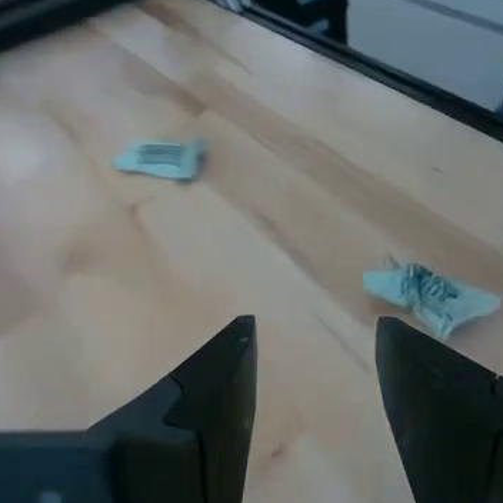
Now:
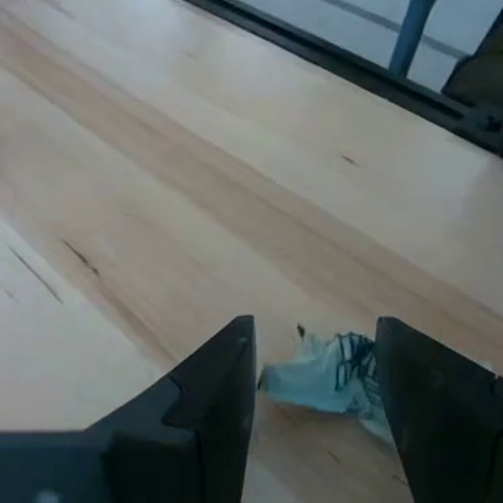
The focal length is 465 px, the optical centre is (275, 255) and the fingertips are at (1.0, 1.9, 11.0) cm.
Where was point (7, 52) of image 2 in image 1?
[215, 99]
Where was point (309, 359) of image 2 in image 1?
[389, 274]
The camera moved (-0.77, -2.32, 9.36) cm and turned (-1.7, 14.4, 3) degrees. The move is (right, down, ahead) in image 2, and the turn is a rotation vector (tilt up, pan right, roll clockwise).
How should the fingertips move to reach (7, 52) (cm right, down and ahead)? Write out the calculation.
In image 1: (215, 99)
Lens distortion: small
Corrected for the turn = (215, 99) rotated by (1.7, -14.4, -3) degrees = (79, 79)
Disparity in x = 79 - 7 = 72 px
Pixels from centre = 79 - 275 = -196 px
Depth = (focal length × move right - pixels from centre × move ahead) / disparity = (465 × (-0.77) - (-196) × 9.36) / 72 = (-358.05 - (-1834.56)) / 72 = 1476.51 / 72 = 20.5 cm
Right of the camera ≈ -12.0 cm
Down from the camera ≈ -9.1 cm
From the fingertips = (right, down, depth) - fingertips = (-12.0, -9.1, 20.5) - (1.0, 1.9, 11.0) = (-13.0, -11.0, 9.5) cm
Is that point where the fingertips would close? no
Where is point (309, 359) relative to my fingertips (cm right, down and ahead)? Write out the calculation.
In image 1: (389, 274)
Lens distortion: small
Corrected for the turn = (389, 274) rotated by (1.7, -14.4, -3) degrees = (270, 257)
Disparity in y = 257 - 359 = -102 px
Pixels from centre = 257 - 255 = 2 px
Depth = (focal length × move down - pixels from centre × move ahead) / disparity = (465 × (-2.32) - 2 × 9.36) / (-102) = (-1078.8 - 18.72) / (-102) = -1097.52 / (-102) = 10.8 cm
Right of the camera = (x - centre x) × depth / focal length = (309 - 275) × 10.8 / 465 = 0.8 cm
Down from the camera = (y - centre y) × depth / focal length = (359 - 255) × 10.8 / 465 = 2.4 cm
From the fingertips = (right, down, depth) - fingertips = (0.8, 2.4, 10.8) - (1.0, 1.9, 11.0) = (-0.2, 0.5, -0.2) cm
Is that point where the fingertips would close? yes
